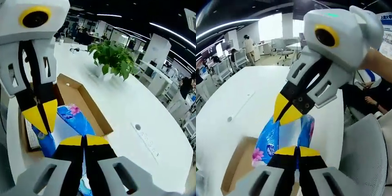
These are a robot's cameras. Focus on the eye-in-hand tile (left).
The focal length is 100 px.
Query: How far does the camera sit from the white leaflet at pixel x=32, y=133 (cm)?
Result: Approx. 21.3 cm.
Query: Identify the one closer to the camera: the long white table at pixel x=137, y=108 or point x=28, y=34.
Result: Point x=28, y=34.
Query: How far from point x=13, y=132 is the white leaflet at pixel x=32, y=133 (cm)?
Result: Approx. 11.4 cm.
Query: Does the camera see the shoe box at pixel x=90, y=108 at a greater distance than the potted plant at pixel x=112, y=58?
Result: Nope.
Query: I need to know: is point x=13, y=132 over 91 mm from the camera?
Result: Yep.
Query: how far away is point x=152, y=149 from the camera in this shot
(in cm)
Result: Approx. 38.6 cm.
